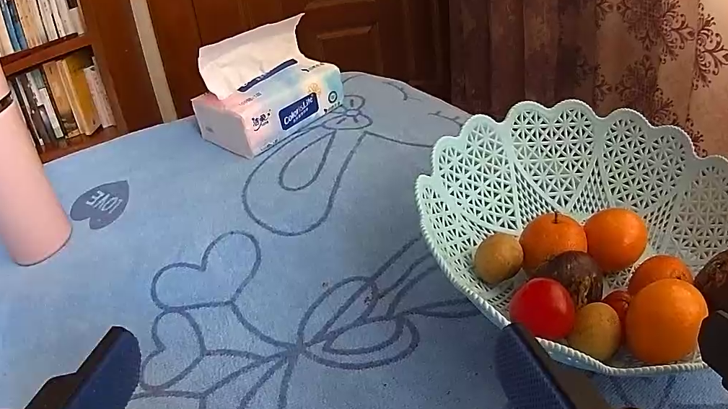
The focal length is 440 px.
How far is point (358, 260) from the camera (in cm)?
26.3
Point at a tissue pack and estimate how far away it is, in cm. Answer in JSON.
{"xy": [268, 102], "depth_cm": 38.6}
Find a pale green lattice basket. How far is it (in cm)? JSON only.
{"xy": [574, 152], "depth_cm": 27.1}
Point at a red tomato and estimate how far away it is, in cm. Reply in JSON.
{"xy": [542, 307], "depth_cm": 16.1}
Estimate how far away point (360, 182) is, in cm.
33.0
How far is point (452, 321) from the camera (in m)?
0.21
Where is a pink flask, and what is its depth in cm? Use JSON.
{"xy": [1, 166], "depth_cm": 26.9}
